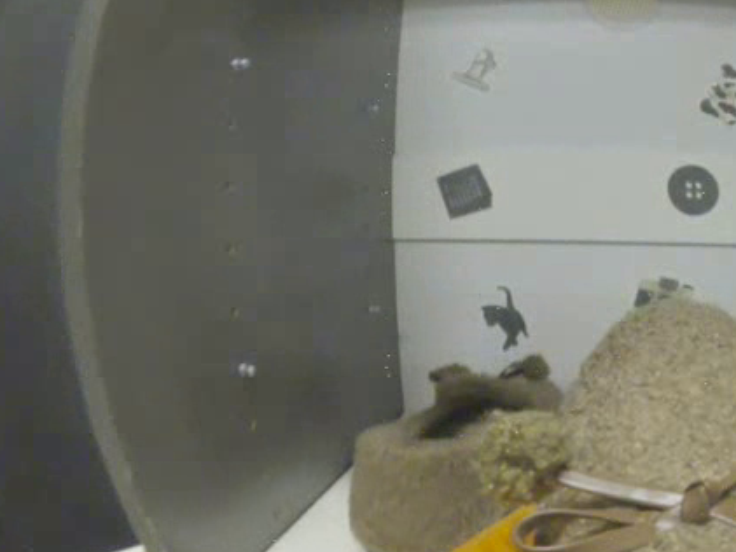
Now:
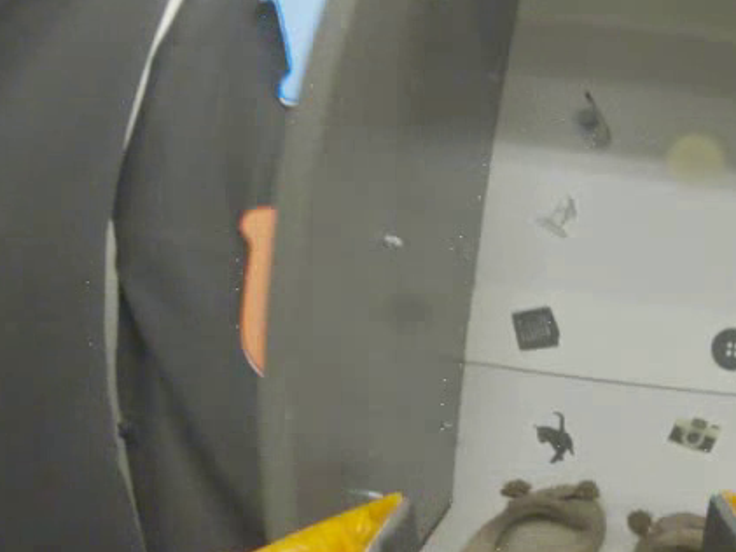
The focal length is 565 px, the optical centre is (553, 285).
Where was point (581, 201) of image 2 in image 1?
[499, 52]
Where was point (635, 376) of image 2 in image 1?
[584, 233]
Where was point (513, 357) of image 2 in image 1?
[443, 227]
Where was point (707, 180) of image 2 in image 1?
[635, 15]
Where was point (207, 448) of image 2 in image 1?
hidden
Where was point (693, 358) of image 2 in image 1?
[649, 205]
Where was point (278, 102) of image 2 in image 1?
hidden
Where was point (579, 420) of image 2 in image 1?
[527, 292]
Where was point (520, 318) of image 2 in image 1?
[446, 182]
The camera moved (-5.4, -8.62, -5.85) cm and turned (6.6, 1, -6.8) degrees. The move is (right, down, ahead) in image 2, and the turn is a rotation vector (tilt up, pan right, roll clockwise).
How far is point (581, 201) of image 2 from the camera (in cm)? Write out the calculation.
Match in image 1: (499, 52)
Lens distortion: too large to triangulate
Depth: about 50.6 cm
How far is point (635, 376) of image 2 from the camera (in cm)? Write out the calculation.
Match in image 1: (584, 233)
Lens distortion: too large to triangulate
Depth: about 49.6 cm
